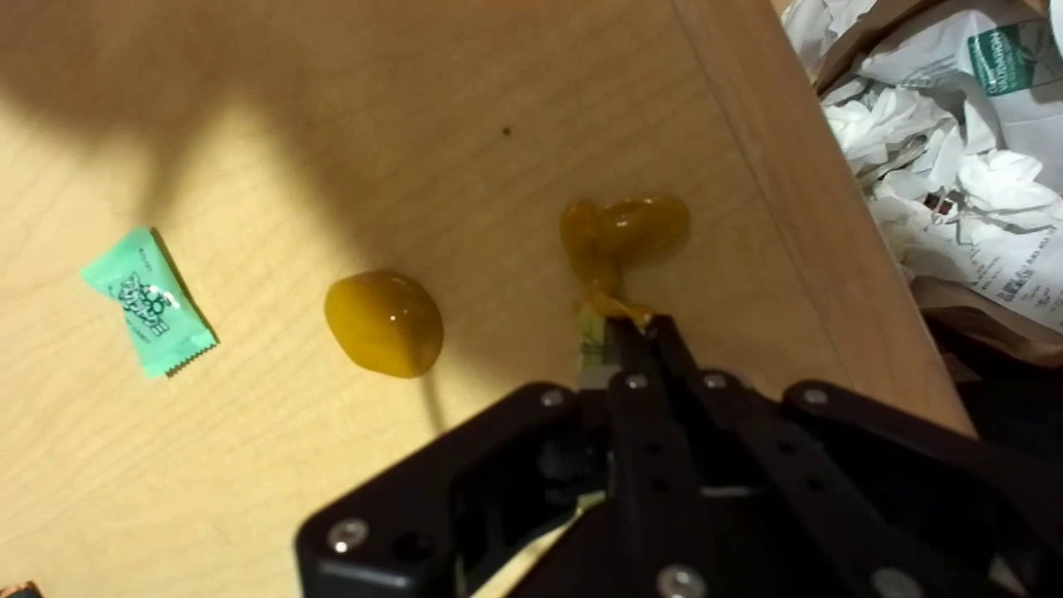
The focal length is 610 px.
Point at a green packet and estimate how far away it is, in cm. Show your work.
Location: (154, 300)
Opposite edges: (114, 246), (190, 361)
Size in the image = √((190 − 114)² + (361 − 246)²) = 138 px
Physical size ≈ 5.8 cm
Depth = focal length × physical size ÷ size in the image = 610 × 5.8 ÷ 138 = 25.6 cm
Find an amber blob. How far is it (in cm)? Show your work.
Location: (386, 325)
Opposite edges: (371, 370), (397, 273)
Size in the image = √((397 − 371)² + (370 − 273)²) = 100 px
Physical size ≈ 3.7 cm
Depth = focal length × physical size ÷ size in the image = 610 × 3.7 ÷ 100 = 22.6 cm
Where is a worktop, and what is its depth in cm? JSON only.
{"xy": [248, 489], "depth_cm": 26.1}
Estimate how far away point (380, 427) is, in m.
0.233
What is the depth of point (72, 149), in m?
0.267
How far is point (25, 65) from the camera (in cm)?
26.8
